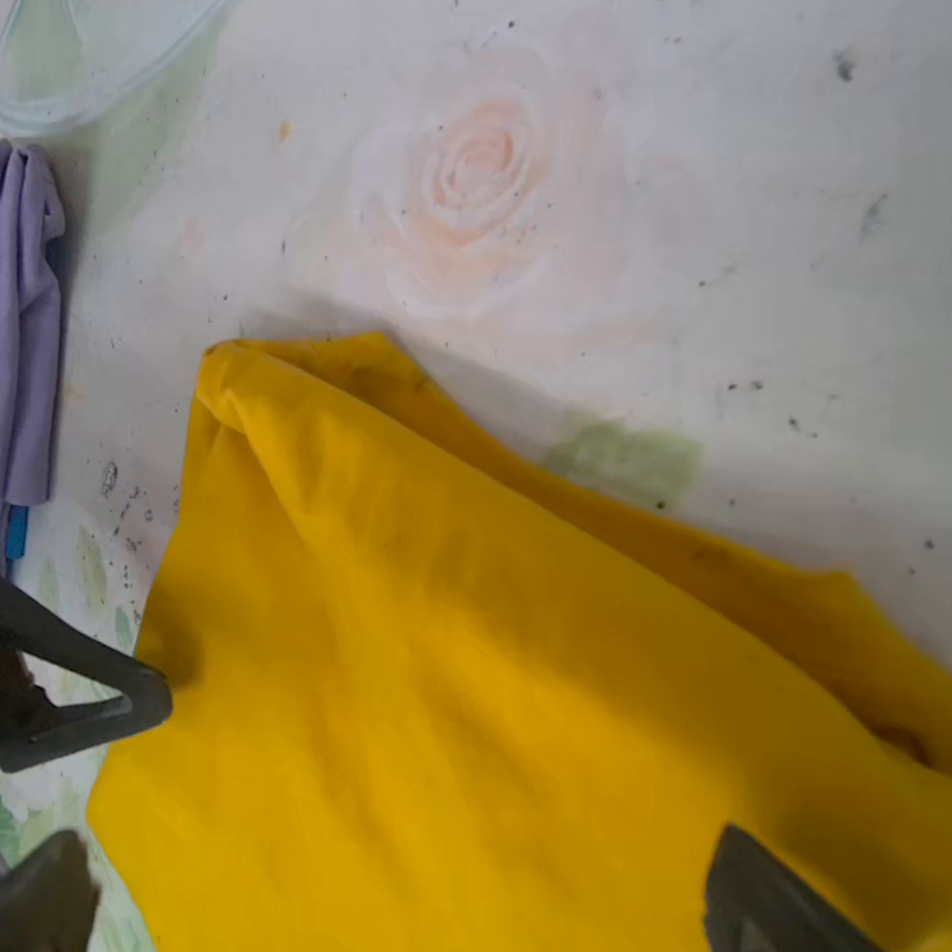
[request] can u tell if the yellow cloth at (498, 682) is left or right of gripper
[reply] Right, as far as I can tell.
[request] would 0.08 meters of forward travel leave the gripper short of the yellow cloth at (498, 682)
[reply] Nope.
